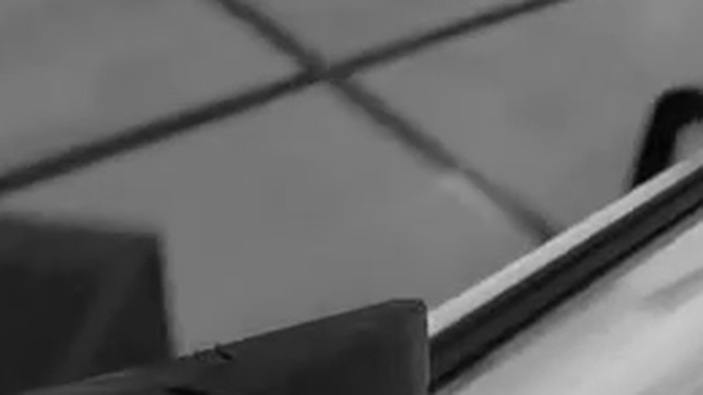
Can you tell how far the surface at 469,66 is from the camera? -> 2.50 m
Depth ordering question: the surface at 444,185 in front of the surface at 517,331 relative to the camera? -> No
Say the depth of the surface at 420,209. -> 1.99 m
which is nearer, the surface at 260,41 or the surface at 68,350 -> The surface at 68,350
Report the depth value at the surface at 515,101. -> 2.36 m
